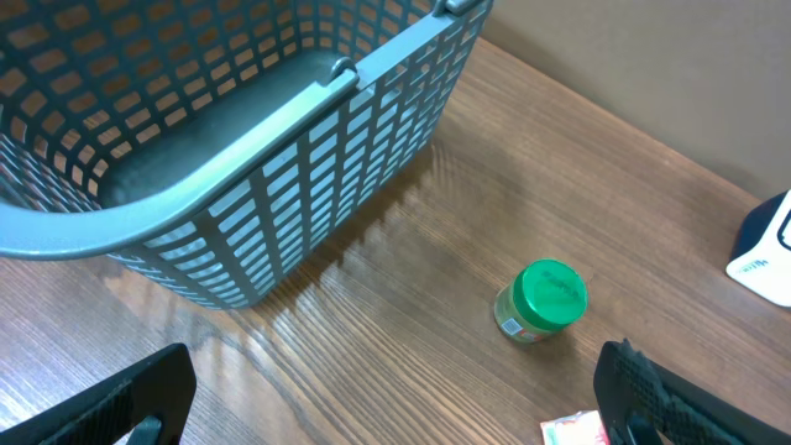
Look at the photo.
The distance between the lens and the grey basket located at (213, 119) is 50.6 cm.
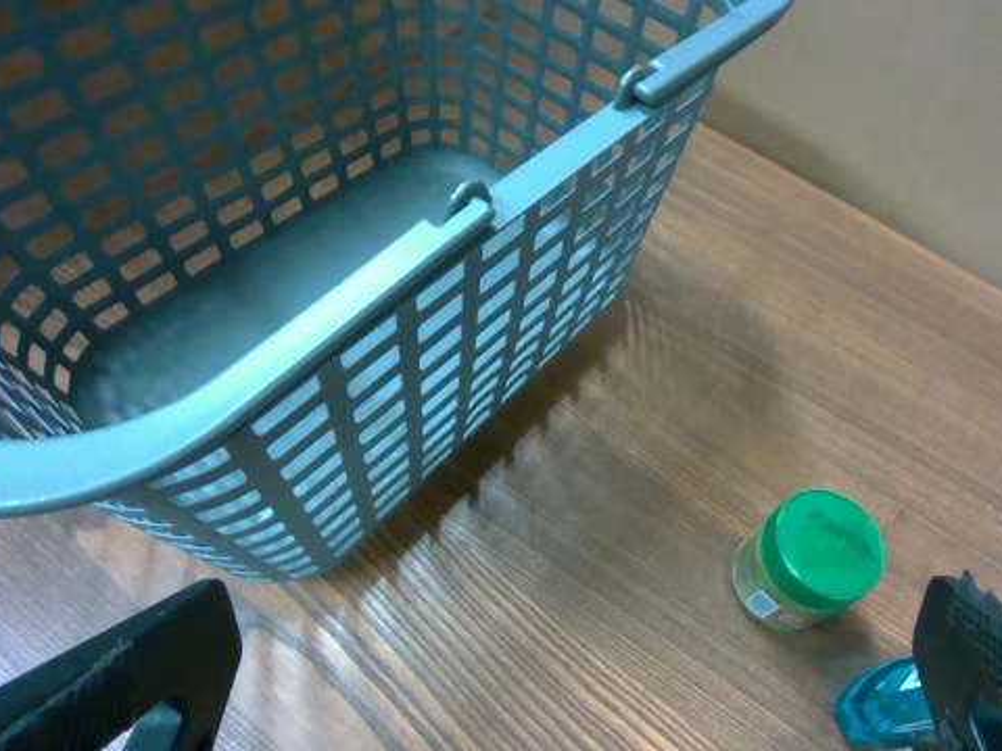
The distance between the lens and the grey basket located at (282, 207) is 54.6 cm.
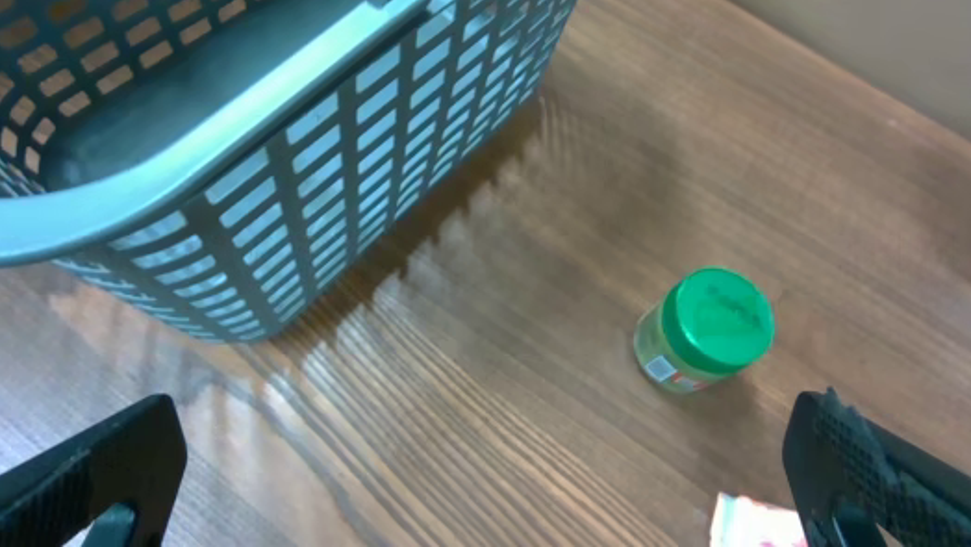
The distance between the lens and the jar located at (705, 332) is 37.4 cm.
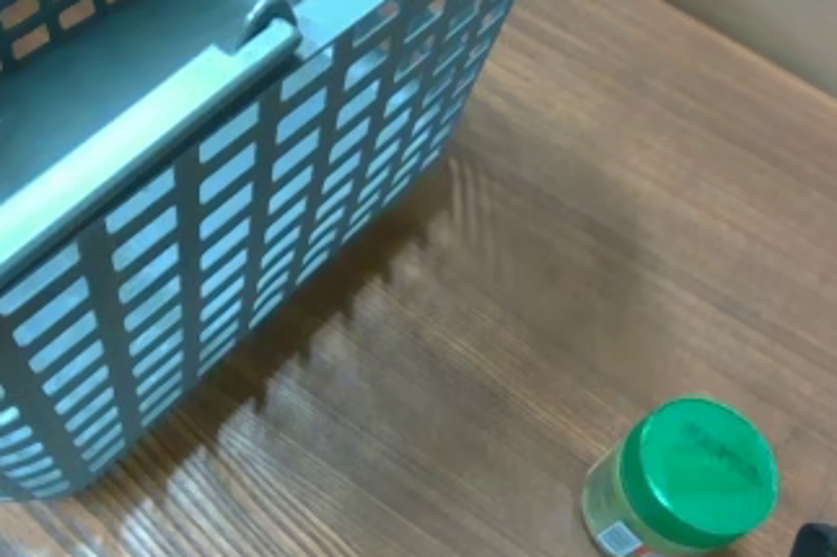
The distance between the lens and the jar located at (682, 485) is 37.5 cm.
